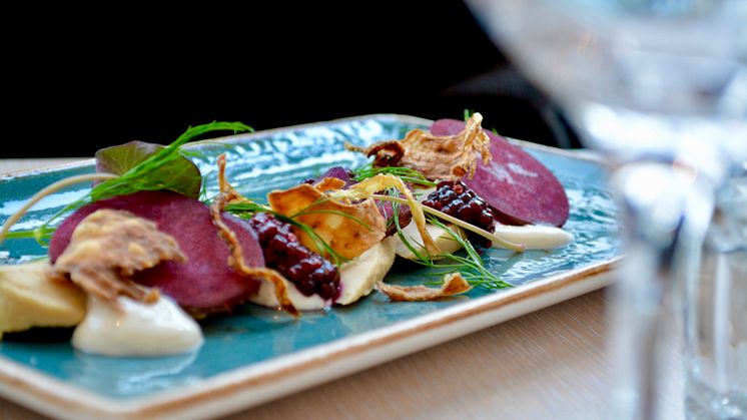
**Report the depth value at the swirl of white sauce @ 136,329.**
It's roughly 0.43 metres from the lens.

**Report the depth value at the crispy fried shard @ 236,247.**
It's roughly 0.47 metres from the lens.

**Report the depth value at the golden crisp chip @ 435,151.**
It's roughly 0.59 metres from the lens.

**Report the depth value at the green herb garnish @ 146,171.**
It's roughly 0.49 metres from the lens.

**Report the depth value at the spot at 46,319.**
It's roughly 0.44 metres from the lens.

